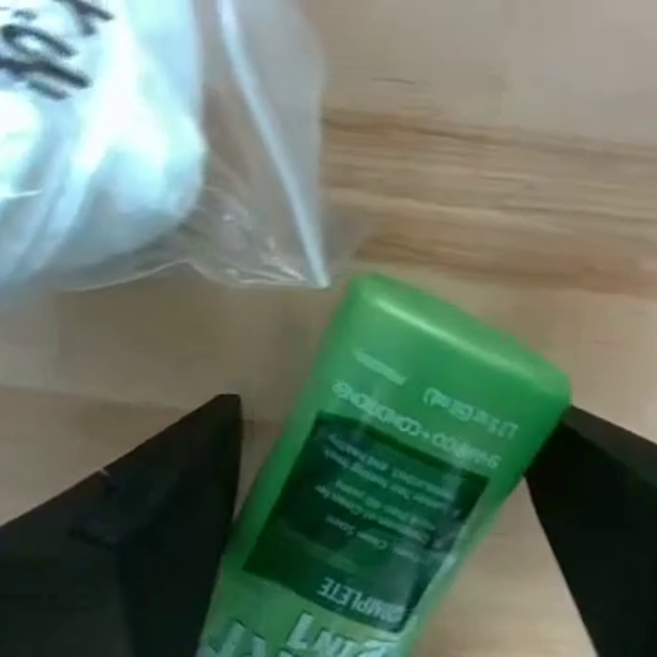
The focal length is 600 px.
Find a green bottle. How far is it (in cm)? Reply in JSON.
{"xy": [435, 402], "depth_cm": 7.7}
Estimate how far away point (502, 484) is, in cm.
8.2
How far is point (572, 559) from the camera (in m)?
0.095
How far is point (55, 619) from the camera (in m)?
0.048
